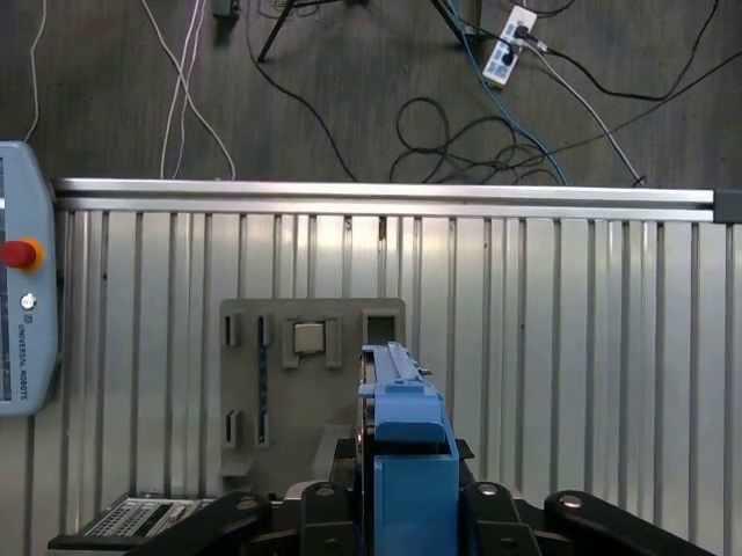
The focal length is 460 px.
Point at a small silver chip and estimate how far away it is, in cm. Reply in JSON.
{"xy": [307, 339], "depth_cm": 50.6}
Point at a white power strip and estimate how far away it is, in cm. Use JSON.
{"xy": [508, 45], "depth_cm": 135.8}
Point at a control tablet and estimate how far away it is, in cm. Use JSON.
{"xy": [23, 302], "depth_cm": 48.7}
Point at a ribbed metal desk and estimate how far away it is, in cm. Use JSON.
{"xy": [558, 346], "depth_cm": 52.3}
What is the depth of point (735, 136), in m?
1.383
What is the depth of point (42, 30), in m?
1.398
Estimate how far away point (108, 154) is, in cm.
138.7
